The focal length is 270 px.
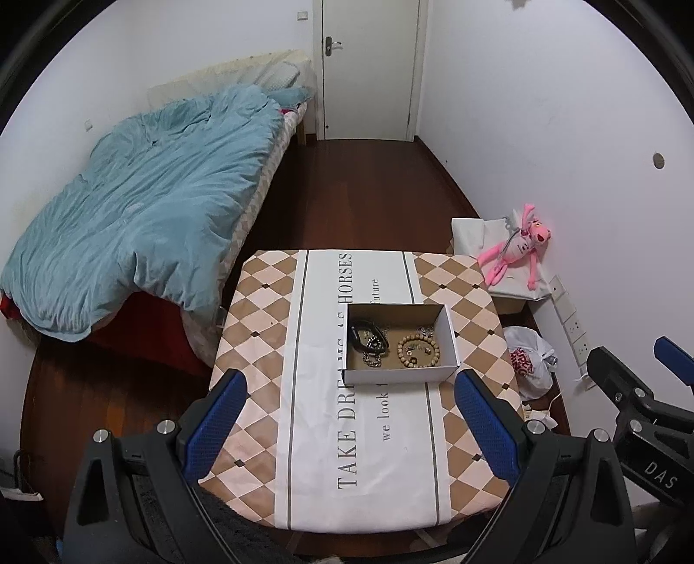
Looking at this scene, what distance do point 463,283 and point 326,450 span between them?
454mm

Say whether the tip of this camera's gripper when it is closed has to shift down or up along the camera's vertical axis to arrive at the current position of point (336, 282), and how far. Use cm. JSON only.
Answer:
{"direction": "up", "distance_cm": 6.2}

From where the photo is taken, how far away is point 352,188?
1.659m

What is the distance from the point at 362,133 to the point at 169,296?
240.2cm

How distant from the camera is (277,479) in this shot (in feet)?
1.076

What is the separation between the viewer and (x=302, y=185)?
167.4 cm

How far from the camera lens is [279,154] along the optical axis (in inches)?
43.63

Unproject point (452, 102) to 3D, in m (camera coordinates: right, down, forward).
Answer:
(0.712, -1.334, 1.384)

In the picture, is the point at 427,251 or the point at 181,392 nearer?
the point at 181,392

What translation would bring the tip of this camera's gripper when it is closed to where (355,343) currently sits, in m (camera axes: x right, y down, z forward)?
(0.011, 0.052, 0.339)

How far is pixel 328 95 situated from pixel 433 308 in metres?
2.306

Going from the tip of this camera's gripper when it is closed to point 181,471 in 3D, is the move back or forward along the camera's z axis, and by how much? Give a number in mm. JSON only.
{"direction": "back", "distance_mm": 80}

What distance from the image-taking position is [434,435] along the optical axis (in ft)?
1.237

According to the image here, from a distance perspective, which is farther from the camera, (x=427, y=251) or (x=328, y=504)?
(x=427, y=251)

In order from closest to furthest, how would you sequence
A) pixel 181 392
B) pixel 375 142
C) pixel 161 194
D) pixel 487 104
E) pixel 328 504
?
pixel 328 504, pixel 161 194, pixel 181 392, pixel 487 104, pixel 375 142

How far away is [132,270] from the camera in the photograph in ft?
1.351

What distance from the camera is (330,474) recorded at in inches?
13.38

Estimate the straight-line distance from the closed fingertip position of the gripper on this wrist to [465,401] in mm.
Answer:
60

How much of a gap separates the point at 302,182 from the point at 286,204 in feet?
0.936

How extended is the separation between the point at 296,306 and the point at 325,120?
2259 millimetres

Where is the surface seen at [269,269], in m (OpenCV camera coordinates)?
(-0.183, -0.060, 0.591)

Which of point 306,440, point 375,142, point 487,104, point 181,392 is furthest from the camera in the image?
point 375,142

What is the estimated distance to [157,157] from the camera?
2.989 feet

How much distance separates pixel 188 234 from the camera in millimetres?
477

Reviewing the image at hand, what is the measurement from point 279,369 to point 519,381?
80.7 cm

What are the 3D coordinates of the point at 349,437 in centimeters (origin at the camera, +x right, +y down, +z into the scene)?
(0.1, 22.5, 37.8)

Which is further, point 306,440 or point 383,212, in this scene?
point 383,212
